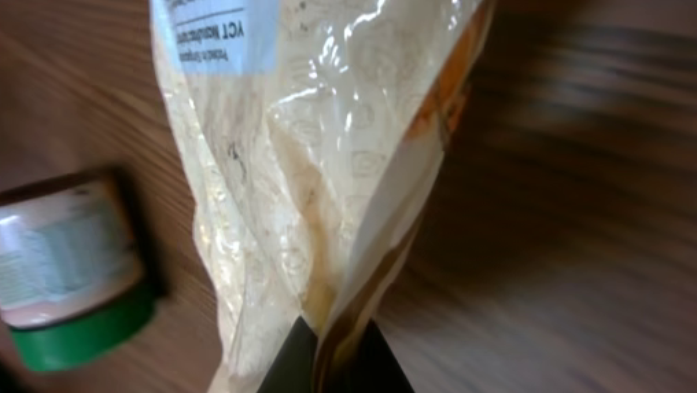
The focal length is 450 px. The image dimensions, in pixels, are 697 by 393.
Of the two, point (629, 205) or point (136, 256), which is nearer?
point (629, 205)

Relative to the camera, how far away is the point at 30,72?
0.846 ft

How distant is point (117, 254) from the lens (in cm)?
22.6

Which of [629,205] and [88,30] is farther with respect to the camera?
[88,30]

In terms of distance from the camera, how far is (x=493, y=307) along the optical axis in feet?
0.501

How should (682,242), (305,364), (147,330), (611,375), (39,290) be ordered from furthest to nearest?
(147,330), (39,290), (611,375), (682,242), (305,364)

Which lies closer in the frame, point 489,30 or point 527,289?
point 489,30

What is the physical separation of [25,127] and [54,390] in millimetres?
261

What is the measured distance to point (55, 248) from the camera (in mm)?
208

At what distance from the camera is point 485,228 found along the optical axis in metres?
0.145

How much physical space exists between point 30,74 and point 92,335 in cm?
16.0

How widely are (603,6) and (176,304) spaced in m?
0.244

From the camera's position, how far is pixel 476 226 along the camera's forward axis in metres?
0.146

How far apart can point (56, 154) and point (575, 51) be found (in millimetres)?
287

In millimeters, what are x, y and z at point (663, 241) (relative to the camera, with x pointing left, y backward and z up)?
(-85, -120, -12)

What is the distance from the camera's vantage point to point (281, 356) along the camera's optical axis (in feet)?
0.245

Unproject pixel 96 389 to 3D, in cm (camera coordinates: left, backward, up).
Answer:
(19.9, -35.5, -15.2)

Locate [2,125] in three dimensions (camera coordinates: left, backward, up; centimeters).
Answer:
(23.6, -29.8, 4.8)

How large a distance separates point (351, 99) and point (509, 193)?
0.065 m

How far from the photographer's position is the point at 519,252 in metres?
0.142

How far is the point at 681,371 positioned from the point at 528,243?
54mm

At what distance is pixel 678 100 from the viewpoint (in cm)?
10.8

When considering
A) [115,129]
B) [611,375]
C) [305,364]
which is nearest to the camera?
[305,364]
